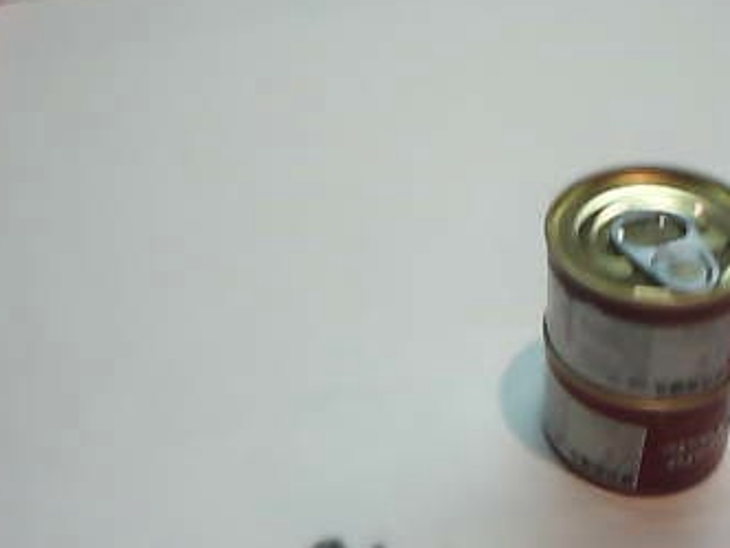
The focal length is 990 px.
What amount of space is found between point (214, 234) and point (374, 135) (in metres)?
0.084

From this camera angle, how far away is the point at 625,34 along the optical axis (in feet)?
1.521

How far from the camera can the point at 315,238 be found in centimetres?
36.4

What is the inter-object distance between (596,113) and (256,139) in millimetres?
144

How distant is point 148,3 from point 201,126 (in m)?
0.130

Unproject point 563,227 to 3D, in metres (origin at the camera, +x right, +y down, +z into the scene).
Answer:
(0.049, -0.011, 0.241)

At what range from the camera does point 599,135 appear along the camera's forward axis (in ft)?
1.315

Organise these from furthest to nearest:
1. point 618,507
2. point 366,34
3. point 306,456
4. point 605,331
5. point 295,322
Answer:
point 366,34 → point 295,322 → point 306,456 → point 618,507 → point 605,331

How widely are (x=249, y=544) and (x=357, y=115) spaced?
20.9cm

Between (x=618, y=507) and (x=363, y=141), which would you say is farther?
(x=363, y=141)

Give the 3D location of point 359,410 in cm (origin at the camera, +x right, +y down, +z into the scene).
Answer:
(-0.1, 4.0, 30.1)

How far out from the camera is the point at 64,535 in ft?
0.910

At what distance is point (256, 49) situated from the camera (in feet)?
1.558

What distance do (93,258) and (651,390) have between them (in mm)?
209

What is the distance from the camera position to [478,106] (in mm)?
424

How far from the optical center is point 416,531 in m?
0.268

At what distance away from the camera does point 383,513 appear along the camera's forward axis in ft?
0.895

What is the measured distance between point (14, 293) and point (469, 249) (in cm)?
15.6

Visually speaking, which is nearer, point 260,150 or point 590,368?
point 590,368

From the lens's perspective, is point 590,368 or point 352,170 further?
point 352,170

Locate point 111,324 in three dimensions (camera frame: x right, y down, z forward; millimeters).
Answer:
(-82, 16, 337)

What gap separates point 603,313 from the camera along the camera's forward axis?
23.1 centimetres

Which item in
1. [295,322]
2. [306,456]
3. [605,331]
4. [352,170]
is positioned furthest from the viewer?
[352,170]
